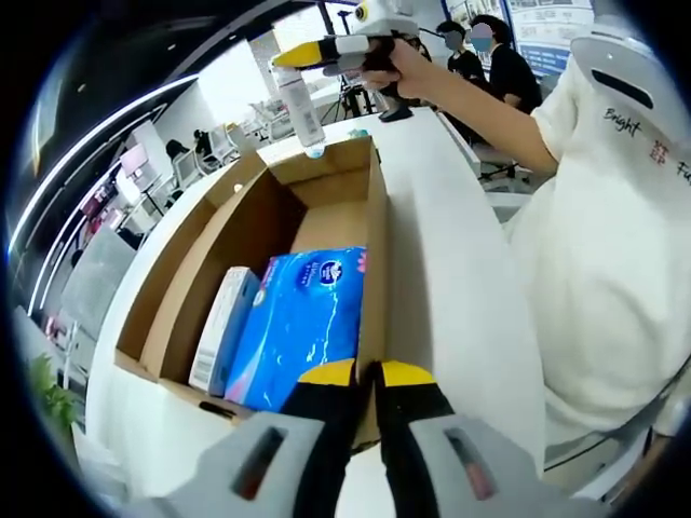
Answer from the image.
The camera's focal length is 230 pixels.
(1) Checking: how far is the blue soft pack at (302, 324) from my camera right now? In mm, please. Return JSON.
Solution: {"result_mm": 142}
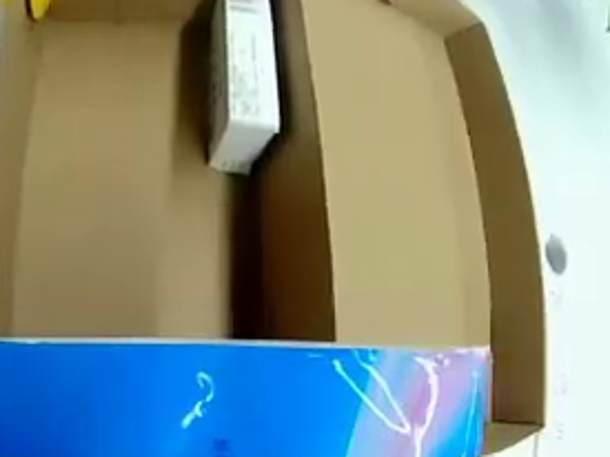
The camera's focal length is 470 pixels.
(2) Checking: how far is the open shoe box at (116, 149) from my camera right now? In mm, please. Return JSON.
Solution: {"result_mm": 273}
